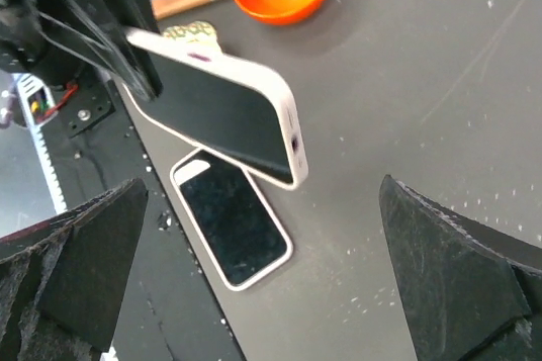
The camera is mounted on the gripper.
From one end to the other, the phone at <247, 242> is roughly fifteen centimetres.
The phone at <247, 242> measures eight centimetres across.
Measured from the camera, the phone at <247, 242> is thirty-nine centimetres away.
